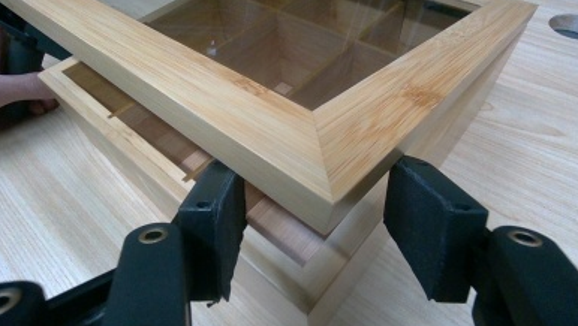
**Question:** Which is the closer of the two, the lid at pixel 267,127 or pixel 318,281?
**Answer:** the lid at pixel 267,127

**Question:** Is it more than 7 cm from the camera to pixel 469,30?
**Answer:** yes

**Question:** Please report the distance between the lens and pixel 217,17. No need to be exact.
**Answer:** 28 cm

